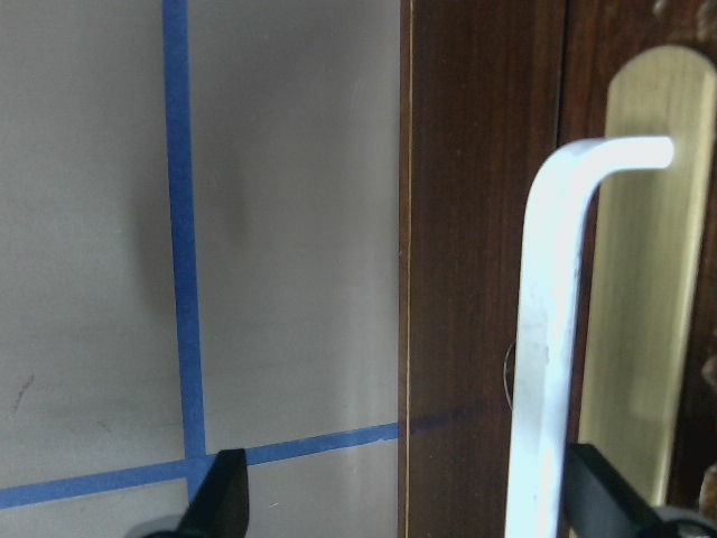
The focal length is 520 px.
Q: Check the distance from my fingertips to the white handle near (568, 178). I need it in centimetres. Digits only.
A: 9.6
